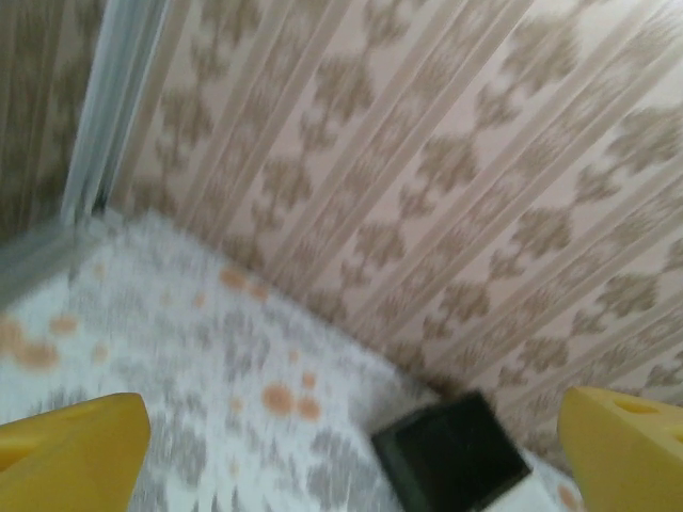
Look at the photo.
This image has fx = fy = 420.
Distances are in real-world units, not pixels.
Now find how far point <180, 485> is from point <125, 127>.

around 40.6 centimeters

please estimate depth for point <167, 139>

around 51.6 centimeters

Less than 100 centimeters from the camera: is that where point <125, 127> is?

yes

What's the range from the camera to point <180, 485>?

around 36.9 centimeters

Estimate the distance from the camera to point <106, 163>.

around 52.8 centimeters

